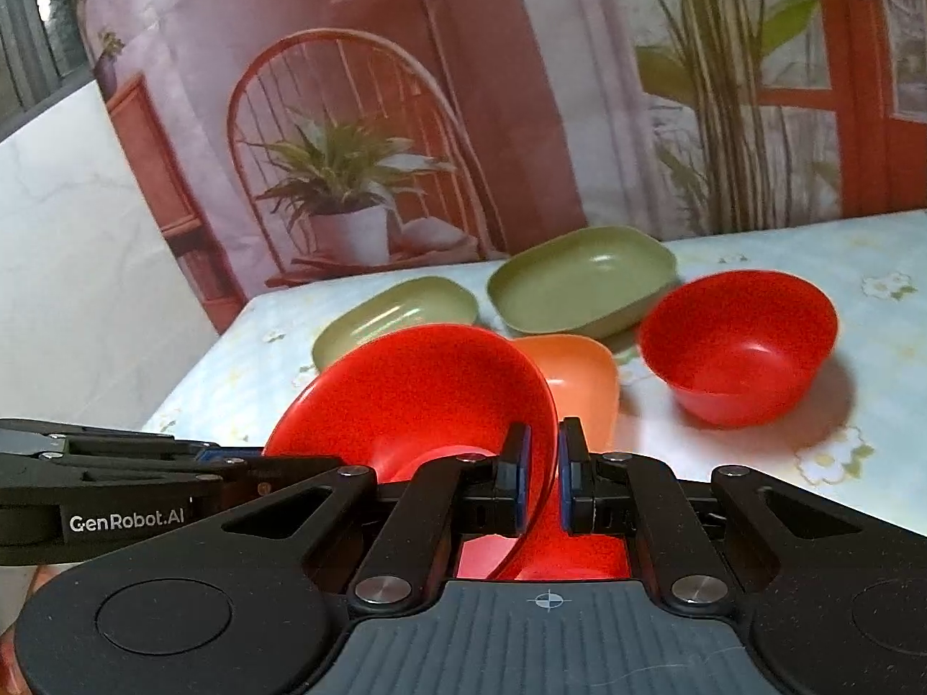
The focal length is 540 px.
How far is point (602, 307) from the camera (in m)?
0.43
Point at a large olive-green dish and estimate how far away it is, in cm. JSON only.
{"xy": [589, 281], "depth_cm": 46.2}
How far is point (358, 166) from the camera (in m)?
0.65
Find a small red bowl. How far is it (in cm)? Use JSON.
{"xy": [738, 343], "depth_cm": 33.6}
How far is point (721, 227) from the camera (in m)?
0.56
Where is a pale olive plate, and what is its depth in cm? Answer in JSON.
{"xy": [422, 301], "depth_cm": 50.0}
